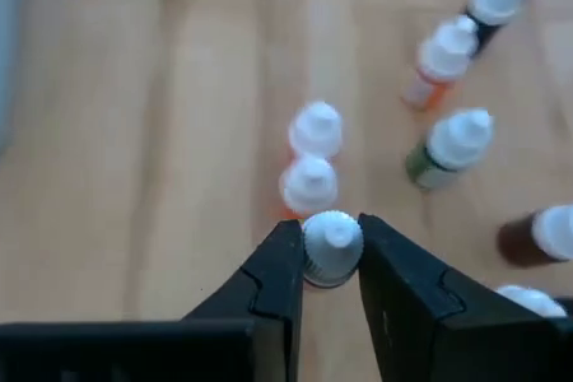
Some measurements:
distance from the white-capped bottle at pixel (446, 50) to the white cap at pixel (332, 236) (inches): 4
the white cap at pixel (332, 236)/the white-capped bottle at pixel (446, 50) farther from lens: white-capped bottle
